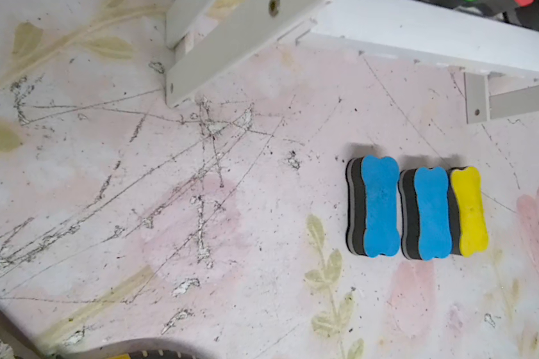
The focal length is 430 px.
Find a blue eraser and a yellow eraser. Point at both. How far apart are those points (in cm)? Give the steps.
Blue eraser: at (373, 237), depth ≈ 32.1 cm
Yellow eraser: at (467, 221), depth ≈ 37.0 cm
Gap across the image ≈ 9.2 cm
Depth gap = 37.0 − 32.1 = 4.9 cm
Distance = √(gap across the image² + depth gap²) = √(9.2² + 4.9²) = 10.4 cm
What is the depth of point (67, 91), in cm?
24.4
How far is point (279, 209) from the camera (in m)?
0.306
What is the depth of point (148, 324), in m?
0.258
